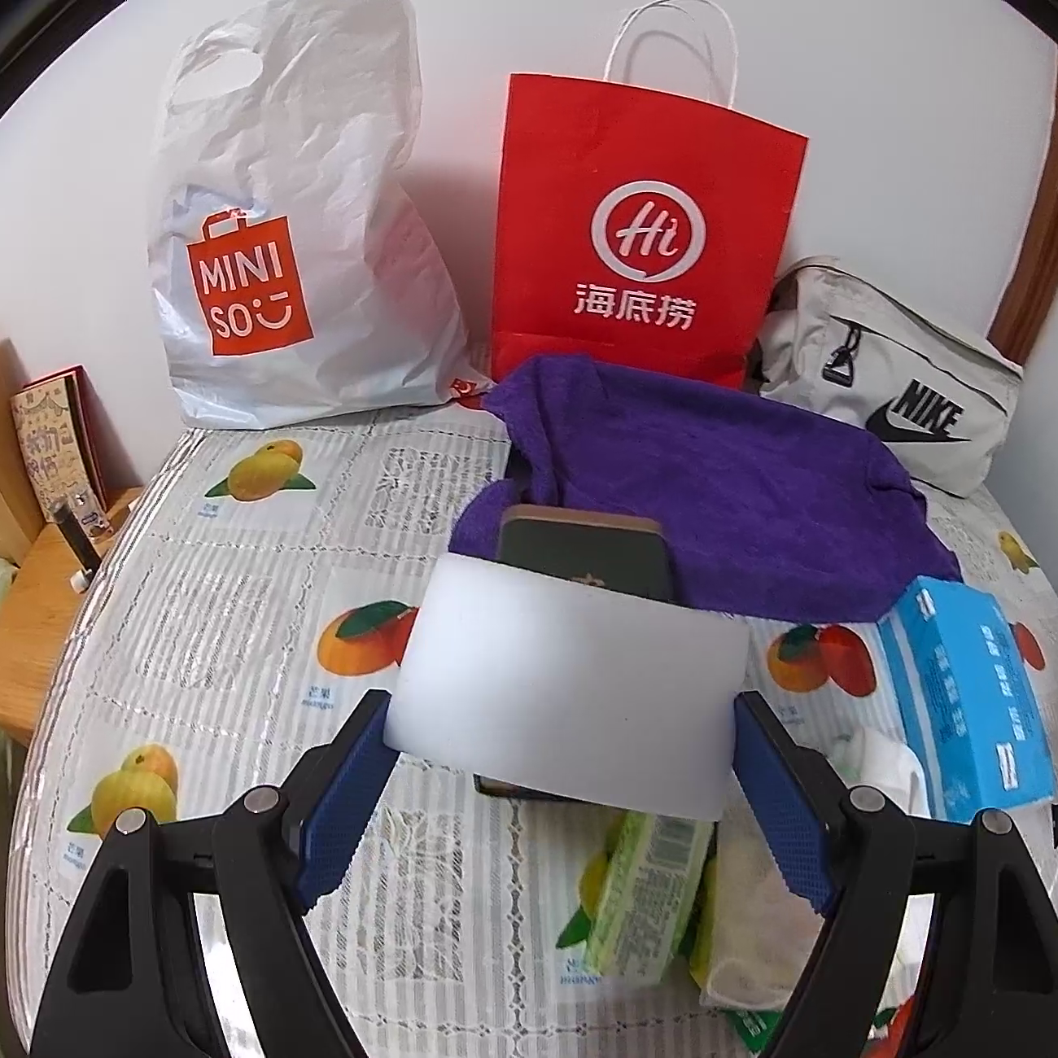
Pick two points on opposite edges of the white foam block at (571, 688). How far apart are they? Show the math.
Actual size ≈ 4.7 cm
Edge pixels: (548, 791), (595, 588)
Size in the image = √((595 - 548)² + (791 - 588)²) = 208 px
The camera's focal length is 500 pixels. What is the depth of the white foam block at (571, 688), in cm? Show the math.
Distance from the camera = focal length × actual size / size in the image = 500 × 4.7 / 208 = 11.3 cm
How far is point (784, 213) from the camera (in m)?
0.291
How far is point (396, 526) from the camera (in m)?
0.296
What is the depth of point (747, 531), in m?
0.332
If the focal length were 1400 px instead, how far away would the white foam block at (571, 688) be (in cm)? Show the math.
Distance from the camera = focal length × actual size / size in the image = 1400 × 4.7 / 208 = 31.6 cm
